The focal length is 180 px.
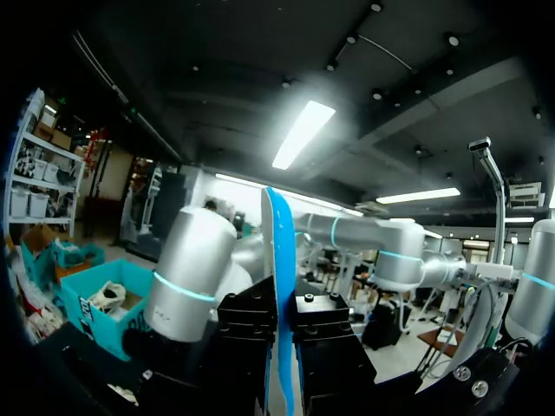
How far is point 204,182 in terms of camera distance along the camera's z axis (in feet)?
14.707

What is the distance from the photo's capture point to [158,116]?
8.389 ft

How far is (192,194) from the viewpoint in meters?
4.386

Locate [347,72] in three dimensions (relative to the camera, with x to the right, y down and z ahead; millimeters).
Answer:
(724, -1567, 1506)

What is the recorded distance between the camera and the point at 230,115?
2819 mm

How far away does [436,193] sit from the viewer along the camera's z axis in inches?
103.69

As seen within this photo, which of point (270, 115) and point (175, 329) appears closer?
point (175, 329)

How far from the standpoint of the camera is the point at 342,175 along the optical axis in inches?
162.42

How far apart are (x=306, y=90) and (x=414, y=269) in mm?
2365

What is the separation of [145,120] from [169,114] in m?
0.556

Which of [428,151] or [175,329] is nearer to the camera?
[175,329]

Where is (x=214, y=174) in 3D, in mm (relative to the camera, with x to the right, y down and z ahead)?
(-1781, -1003, 4533)

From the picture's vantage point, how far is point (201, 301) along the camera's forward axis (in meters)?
0.209

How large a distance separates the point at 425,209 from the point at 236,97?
543.6cm

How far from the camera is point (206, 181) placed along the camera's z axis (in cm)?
450.0

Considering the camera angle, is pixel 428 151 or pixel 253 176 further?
pixel 253 176

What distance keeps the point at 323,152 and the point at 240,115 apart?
167.3cm

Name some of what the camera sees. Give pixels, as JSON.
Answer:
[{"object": "insole", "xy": [282, 287]}]
